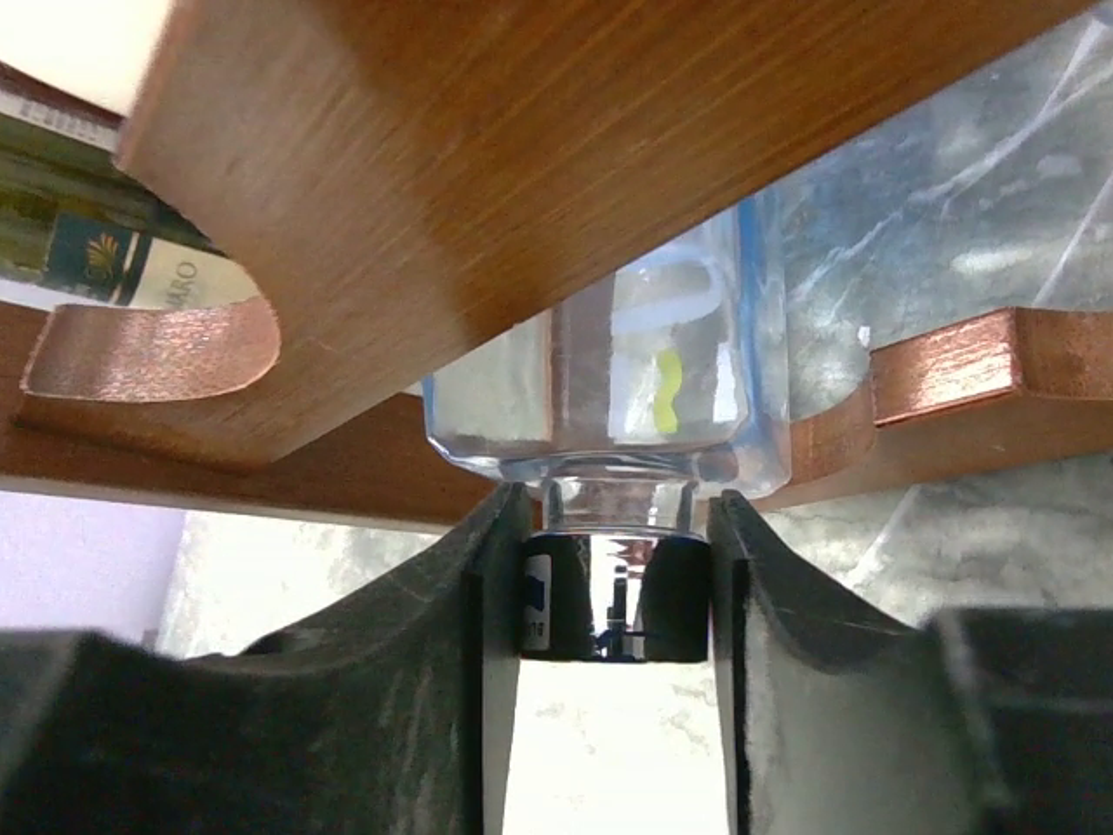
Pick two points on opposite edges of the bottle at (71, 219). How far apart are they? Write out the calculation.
Actual span ~ 6.9 cm
Edges: (55, 287), (94, 126)
Span in pixels = sqrt((94 - 55)**2 + (287 - 126)**2) = 166 px
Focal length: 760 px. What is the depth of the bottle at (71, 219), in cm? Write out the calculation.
Depth = focal length * actual span / span in pixels = 760 * 6.9 / 166 = 31.6 cm
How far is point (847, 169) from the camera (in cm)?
20.0
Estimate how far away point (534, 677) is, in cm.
10.9
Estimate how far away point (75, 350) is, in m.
0.11
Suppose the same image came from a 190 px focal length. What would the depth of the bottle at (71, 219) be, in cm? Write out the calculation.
Depth = focal length * actual span / span in pixels = 190 * 6.9 / 166 = 7.9 cm
